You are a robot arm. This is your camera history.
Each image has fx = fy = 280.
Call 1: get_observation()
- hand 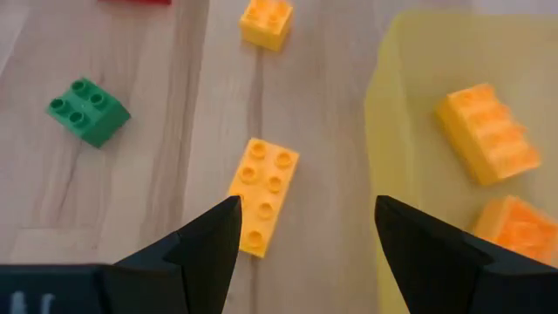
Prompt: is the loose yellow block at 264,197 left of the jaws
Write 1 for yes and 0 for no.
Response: 1

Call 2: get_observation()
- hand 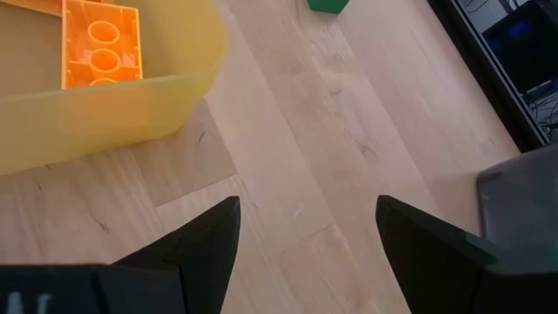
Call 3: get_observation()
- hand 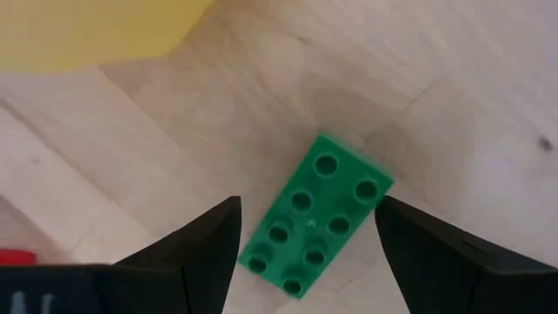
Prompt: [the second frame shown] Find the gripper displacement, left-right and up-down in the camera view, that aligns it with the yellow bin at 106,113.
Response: Left: 7.1 centimetres and up: 3.6 centimetres

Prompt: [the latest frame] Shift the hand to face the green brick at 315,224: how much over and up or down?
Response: Right: 0.3 centimetres and down: 0.4 centimetres

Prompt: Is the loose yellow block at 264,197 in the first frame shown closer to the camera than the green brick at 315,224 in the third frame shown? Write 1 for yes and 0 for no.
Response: 0

